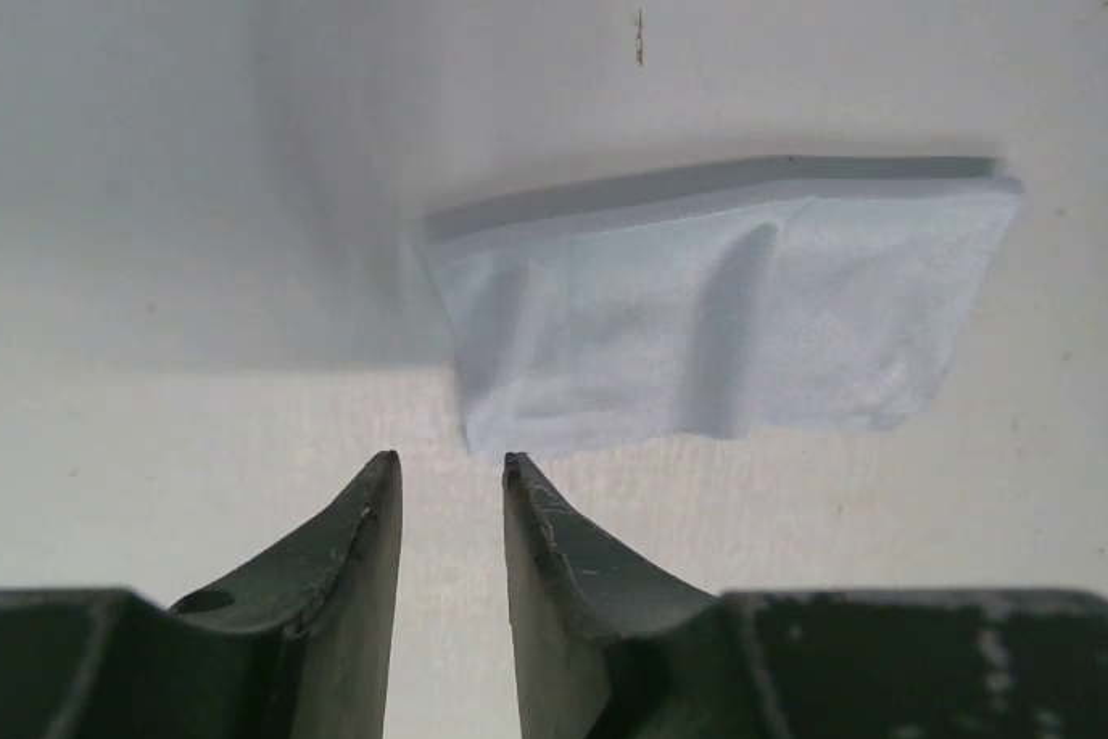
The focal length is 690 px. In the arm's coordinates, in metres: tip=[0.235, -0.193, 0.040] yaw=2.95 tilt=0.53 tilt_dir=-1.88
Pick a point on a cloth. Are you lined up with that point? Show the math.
Cloth: pixel (717, 313)
Where the gripper would land: (442, 412)
Error right in the picture ≈ 0.070 m
Error up in the picture ≈ 0.026 m
Picture right, in the arm's axes = (cos(yaw), sin(yaw)) = (cos(2.95), sin(2.95)) = (-0.982, 0.190)
Picture up, in the arm's axes = (-sin(yaw), cos(yaw)) = (-0.190, -0.982)
Move = error right × picture right + error up × picture up = 0.070 × (-0.982, 0.190) + 0.026 × (-0.190, -0.982) = (-0.074, -0.012) m
New position = tip + move = (0.235, -0.193) + (-0.074, -0.012) = (0.161, -0.205) m
Distance to move = √((-0.074)² + (-0.012)²) = 0.075 m
Lined up (within 0.02 m)? 0.075 ≥ 0.02, so no
